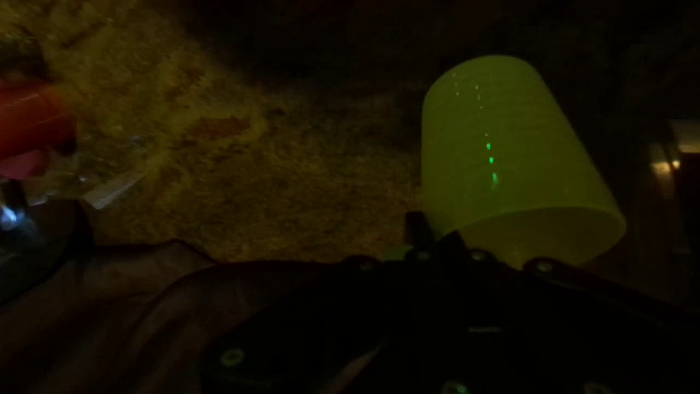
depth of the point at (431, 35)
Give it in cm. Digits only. 24.4
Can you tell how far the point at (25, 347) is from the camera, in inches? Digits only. 20.7
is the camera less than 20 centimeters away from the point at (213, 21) No.
